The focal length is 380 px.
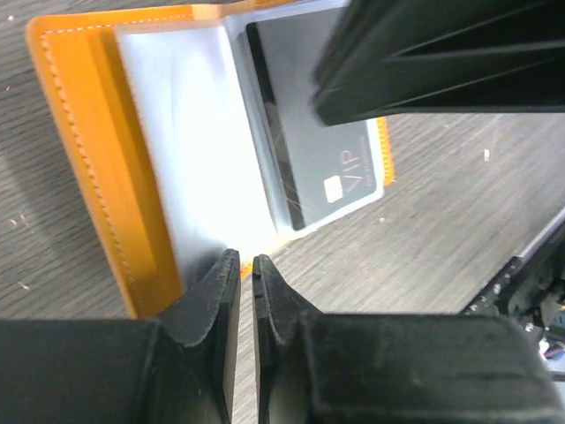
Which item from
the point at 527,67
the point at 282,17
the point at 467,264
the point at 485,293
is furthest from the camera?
the point at 485,293

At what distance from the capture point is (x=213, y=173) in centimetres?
13.8

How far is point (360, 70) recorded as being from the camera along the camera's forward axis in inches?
4.42

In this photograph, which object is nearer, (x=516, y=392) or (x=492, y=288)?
(x=516, y=392)

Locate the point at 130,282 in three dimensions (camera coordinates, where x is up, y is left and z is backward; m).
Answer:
(-0.023, 0.050, -0.120)

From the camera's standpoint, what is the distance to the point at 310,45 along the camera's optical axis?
0.159 metres

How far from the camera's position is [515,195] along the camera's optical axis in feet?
1.017

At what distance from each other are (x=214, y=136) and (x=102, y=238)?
52mm

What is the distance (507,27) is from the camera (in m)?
0.097

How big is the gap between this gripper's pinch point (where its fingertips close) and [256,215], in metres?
0.020

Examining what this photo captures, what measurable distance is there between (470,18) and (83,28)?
10.3cm

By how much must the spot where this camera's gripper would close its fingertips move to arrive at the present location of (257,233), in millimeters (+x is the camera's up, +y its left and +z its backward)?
(10, -4, -11)

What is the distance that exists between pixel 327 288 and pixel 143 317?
10.7 cm

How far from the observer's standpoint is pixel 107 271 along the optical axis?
137 millimetres

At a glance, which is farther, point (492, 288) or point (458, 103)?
point (492, 288)

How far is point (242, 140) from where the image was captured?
14.5cm

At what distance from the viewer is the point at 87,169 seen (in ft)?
0.355

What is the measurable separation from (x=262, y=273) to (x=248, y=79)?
0.074 metres

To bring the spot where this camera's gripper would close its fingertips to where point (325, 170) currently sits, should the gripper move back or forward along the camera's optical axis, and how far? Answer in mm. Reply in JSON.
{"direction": "forward", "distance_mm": 23}

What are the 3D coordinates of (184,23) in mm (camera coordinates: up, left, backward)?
(62, 32, -123)

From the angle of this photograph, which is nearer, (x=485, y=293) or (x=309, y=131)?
(x=309, y=131)

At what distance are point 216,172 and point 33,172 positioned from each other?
6.1cm

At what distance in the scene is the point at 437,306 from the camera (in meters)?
0.269

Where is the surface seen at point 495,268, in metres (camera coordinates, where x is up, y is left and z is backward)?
(-0.044, -0.165, -0.309)

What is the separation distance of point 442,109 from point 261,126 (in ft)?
0.210

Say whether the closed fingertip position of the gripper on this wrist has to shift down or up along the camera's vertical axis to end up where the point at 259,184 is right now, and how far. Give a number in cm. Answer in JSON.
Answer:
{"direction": "up", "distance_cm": 3.0}

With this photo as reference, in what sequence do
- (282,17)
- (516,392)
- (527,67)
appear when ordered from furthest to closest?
(282,17) > (527,67) > (516,392)
